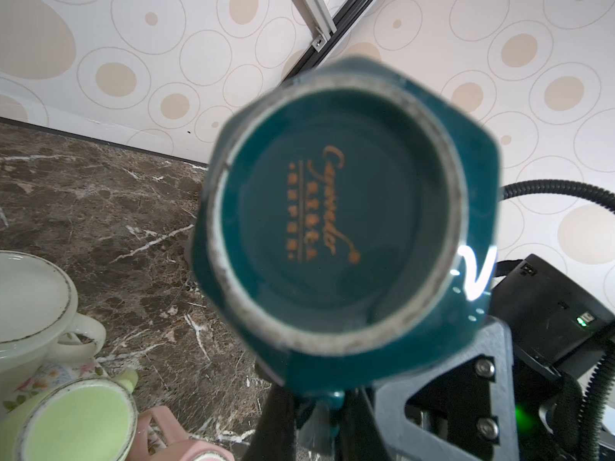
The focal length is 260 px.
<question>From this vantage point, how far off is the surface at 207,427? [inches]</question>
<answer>About 12.2 inches</answer>
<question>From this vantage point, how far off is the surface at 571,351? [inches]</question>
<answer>About 6.5 inches</answer>
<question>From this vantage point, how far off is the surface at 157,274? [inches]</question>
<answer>About 15.2 inches</answer>
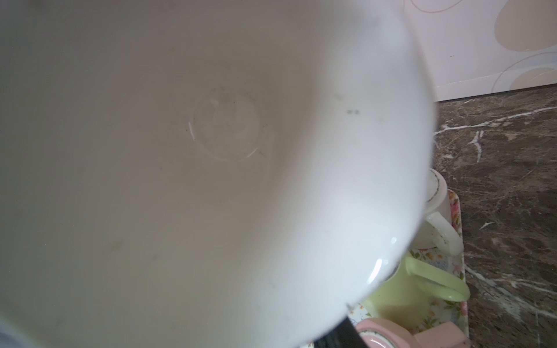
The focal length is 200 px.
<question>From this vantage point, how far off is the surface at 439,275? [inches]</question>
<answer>About 7.4 inches</answer>
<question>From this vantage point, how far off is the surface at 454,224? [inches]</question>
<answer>About 10.3 inches</answer>
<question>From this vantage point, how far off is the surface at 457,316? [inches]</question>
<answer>About 8.3 inches</answer>
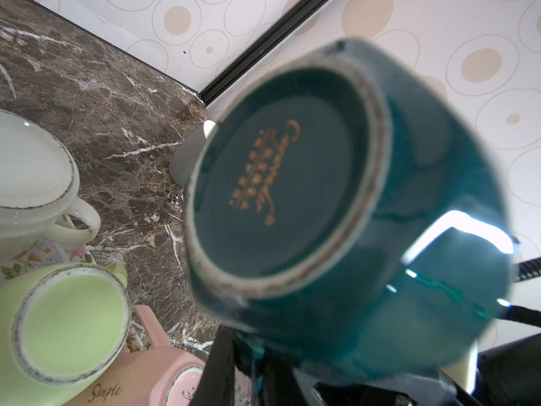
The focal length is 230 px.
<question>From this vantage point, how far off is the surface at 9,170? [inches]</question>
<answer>About 4.9 inches</answer>
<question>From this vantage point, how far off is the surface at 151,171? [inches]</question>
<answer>About 13.6 inches</answer>
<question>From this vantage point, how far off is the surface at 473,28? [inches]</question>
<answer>About 19.1 inches</answer>
